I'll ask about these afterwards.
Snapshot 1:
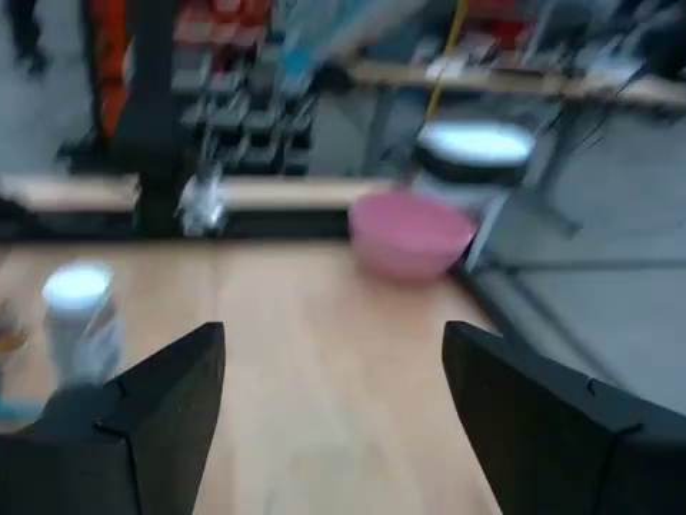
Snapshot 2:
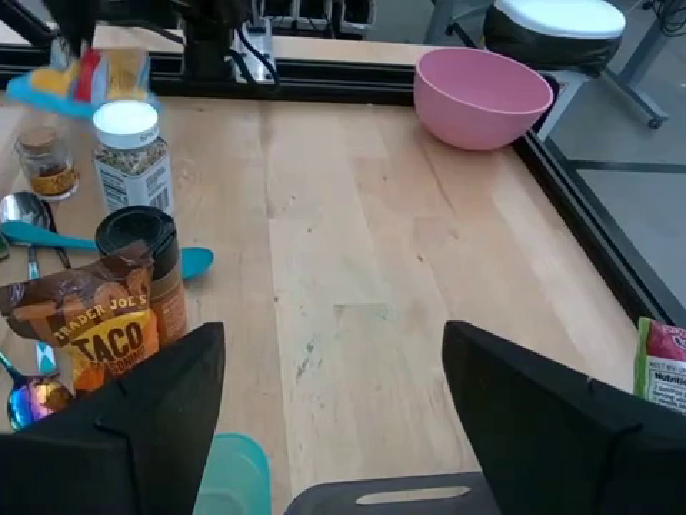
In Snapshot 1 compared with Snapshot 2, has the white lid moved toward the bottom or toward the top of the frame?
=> Toward the bottom
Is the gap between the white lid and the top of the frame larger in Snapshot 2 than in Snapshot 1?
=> No
